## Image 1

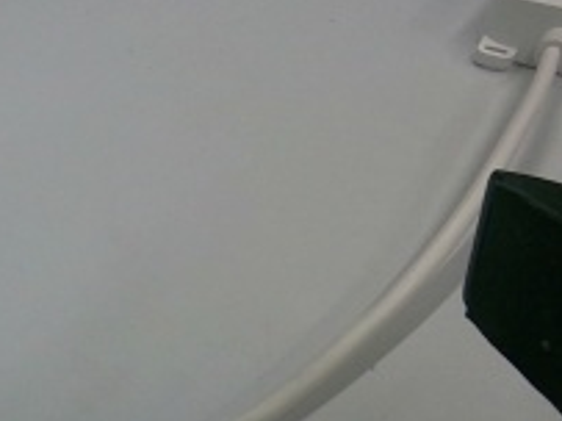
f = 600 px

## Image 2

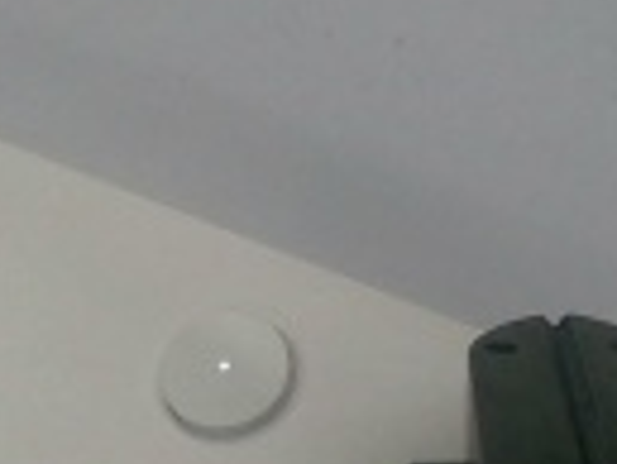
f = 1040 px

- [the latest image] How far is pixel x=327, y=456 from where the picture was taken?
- 10.7 centimeters from the camera.
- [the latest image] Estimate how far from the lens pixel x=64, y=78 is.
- I'd say 17.8 centimeters.
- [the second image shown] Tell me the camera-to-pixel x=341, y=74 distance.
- About 17.5 centimeters from the camera.
